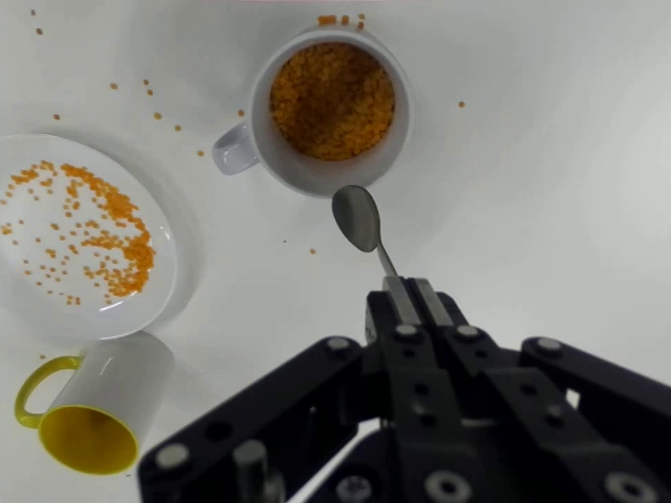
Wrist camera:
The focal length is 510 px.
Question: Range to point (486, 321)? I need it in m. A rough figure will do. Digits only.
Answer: 0.44

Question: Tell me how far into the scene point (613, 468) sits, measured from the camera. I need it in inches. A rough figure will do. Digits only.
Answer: 3

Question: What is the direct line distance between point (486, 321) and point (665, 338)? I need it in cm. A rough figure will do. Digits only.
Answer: 15

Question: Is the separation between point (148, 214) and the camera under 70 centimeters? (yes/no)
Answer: yes

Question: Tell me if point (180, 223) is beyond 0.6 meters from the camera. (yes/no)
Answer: no

